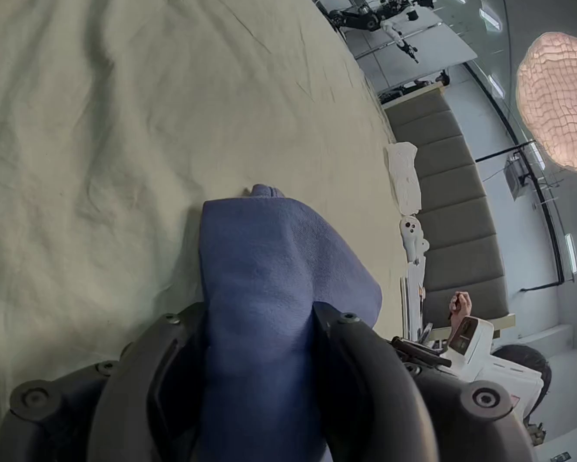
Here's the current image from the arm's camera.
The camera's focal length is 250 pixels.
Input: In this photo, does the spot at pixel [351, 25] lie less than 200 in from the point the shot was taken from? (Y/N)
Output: Y
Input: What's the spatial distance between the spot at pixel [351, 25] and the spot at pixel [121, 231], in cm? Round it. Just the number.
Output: 299
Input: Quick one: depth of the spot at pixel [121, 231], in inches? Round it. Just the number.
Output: 3
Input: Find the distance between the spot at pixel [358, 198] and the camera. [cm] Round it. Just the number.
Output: 35
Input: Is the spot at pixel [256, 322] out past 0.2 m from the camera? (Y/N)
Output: N
